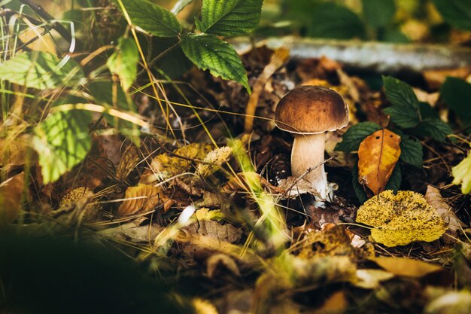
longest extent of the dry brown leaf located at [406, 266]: 0.057 m
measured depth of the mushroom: 0.465 m
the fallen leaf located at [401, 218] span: 0.082 m
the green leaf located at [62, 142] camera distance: 0.405 m
